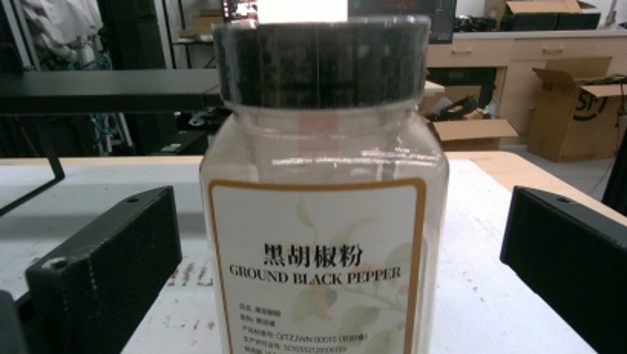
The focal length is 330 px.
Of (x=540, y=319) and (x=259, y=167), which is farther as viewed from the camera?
(x=540, y=319)

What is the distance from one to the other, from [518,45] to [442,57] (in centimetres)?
52.7

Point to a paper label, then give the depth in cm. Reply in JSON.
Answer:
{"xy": [318, 270], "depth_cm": 8.8}

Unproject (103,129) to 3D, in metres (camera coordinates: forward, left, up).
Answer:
(2.089, 1.335, 0.302)

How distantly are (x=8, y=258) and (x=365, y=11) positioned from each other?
168.3 cm

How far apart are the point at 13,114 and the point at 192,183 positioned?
0.229 m

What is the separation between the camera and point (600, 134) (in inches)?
87.64

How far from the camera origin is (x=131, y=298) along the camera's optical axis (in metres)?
0.069

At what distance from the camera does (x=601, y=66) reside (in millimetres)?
2322

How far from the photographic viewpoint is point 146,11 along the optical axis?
220.2 centimetres

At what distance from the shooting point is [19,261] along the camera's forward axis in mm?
299

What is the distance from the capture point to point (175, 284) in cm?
26.8

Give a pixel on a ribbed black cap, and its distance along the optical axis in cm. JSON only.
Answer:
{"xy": [322, 59], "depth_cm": 7.7}

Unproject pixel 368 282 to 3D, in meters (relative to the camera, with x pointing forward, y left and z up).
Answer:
(0.090, -0.015, -0.029)

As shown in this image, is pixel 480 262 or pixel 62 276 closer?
pixel 62 276

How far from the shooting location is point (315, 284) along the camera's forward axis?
8.9 cm

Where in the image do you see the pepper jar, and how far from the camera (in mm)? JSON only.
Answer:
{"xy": [322, 201], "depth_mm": 82}

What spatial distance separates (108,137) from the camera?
2.155 metres

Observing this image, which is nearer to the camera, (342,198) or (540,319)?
(342,198)

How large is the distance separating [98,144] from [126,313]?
2.426 meters
